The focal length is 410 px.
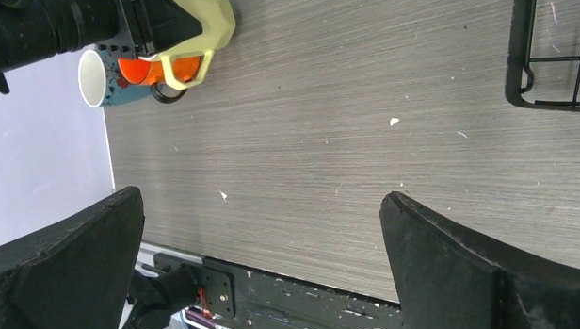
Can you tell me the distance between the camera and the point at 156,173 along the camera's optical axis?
2.249 ft

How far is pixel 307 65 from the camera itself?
1.496ft

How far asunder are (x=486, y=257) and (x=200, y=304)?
0.626 meters

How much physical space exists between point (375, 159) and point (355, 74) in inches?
3.57

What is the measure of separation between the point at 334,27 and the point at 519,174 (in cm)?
22.4

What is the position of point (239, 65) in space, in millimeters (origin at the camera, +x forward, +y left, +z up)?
(521, 66, 128)

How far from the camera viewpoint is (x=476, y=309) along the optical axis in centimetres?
8.5

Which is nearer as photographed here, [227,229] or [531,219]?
[531,219]

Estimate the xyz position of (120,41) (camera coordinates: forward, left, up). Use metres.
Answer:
(0.353, 0.152, 0.111)

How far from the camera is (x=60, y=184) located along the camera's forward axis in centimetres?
78.6

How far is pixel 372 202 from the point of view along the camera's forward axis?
0.437 m

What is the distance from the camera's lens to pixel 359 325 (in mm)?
473

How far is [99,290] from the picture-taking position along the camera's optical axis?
0.108 m

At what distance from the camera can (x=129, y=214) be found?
130 millimetres

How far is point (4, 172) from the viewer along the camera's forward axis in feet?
2.321

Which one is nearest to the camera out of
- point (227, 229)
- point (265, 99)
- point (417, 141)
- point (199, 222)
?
point (417, 141)

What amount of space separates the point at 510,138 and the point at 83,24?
0.363m

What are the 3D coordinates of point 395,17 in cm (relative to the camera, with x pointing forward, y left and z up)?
(38.5, -10.0, 13.9)

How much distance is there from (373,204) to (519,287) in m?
0.370

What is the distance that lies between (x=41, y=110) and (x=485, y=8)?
759 mm

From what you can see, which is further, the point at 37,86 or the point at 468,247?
the point at 37,86

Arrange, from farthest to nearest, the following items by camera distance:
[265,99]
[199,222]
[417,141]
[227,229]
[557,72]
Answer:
[199,222], [227,229], [265,99], [417,141], [557,72]

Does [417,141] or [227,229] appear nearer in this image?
[417,141]
